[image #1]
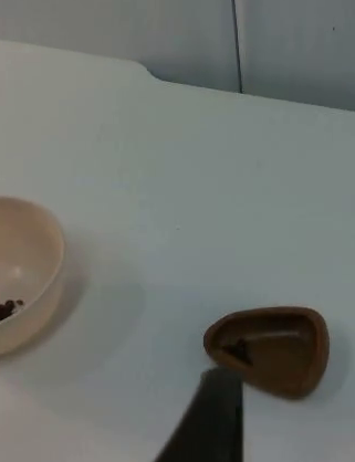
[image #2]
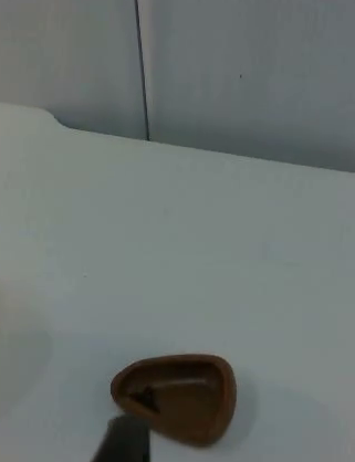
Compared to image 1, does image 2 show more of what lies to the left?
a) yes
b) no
b
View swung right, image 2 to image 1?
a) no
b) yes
a
